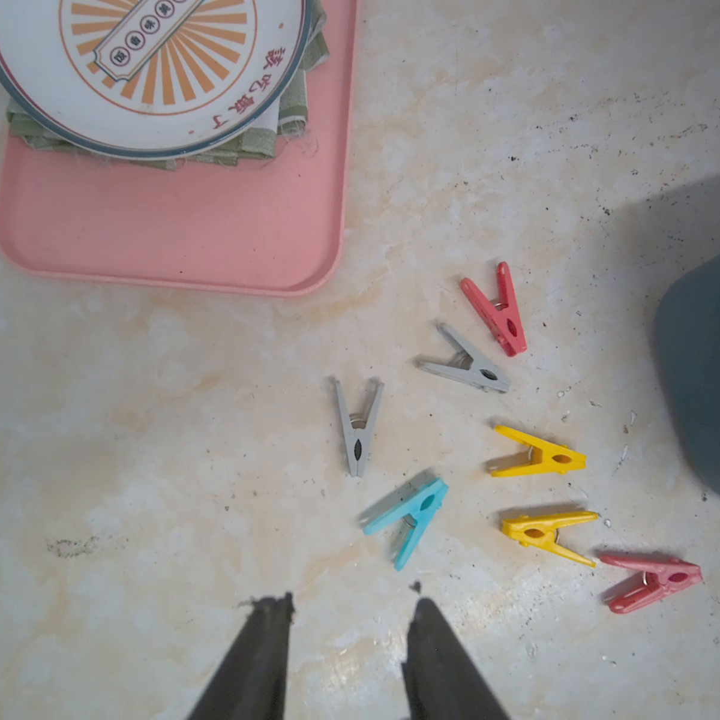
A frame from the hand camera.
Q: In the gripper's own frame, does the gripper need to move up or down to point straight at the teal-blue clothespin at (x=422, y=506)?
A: Go down.
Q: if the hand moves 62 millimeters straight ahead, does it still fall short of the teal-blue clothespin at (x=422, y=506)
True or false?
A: true
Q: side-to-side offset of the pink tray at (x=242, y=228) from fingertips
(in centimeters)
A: Something like 5.9 centimeters left.
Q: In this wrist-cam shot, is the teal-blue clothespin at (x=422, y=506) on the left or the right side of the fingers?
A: It's right for the teal-blue clothespin at (x=422, y=506).
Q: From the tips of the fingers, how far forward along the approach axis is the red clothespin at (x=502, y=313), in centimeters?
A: About 17.8 centimeters.
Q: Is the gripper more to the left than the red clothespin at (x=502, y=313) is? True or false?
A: true
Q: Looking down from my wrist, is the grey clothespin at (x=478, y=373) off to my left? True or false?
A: false
